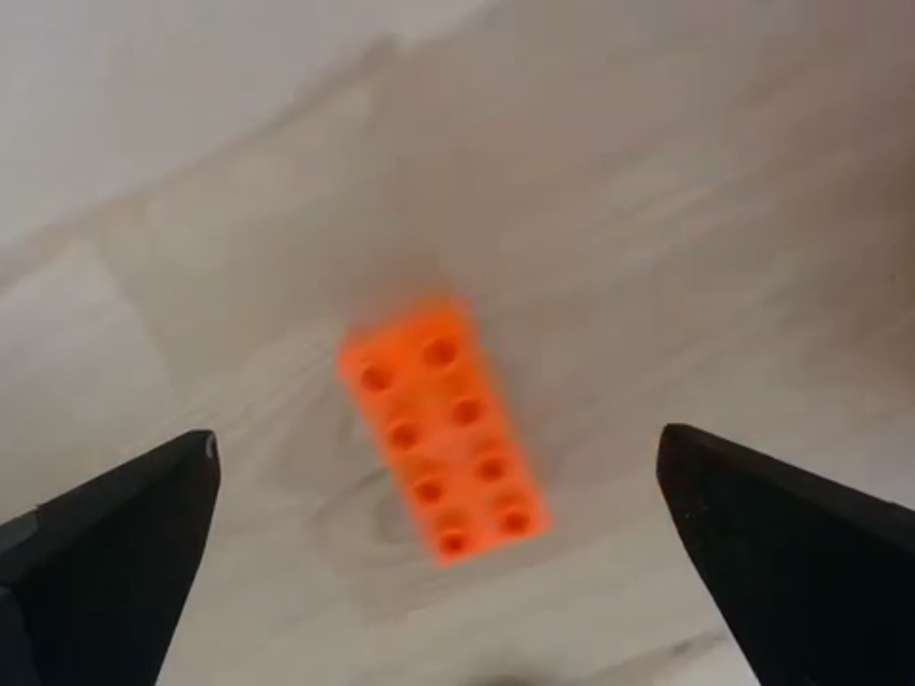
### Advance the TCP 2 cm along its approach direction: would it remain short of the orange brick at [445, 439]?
Yep

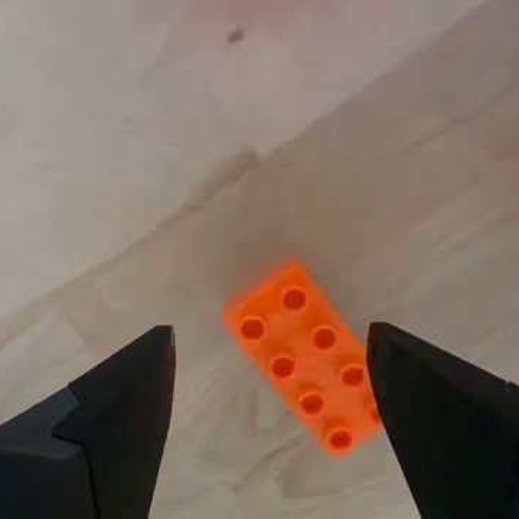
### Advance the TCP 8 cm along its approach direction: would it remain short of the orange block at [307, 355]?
Nope

